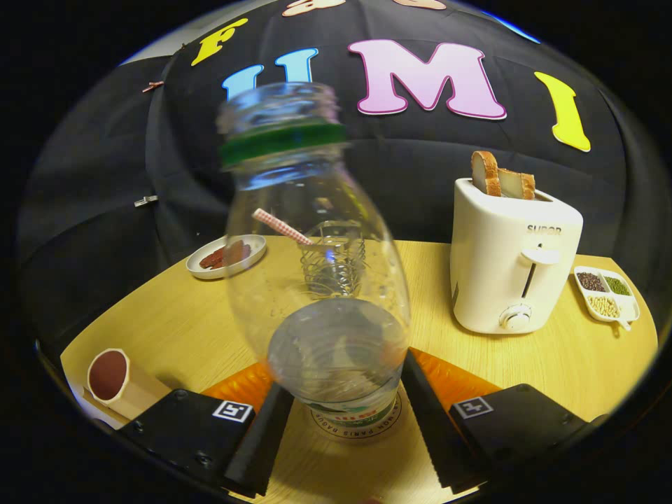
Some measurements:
1. What is the depth value of the surface at (188,304), in cm?
Estimated at 34.6 cm.
2. the surface at (491,117) or the bench at (528,357) nearer to camera
Looks like the bench at (528,357).
3. What's the depth to the surface at (227,409), in cm?
Its depth is about 6.2 cm.
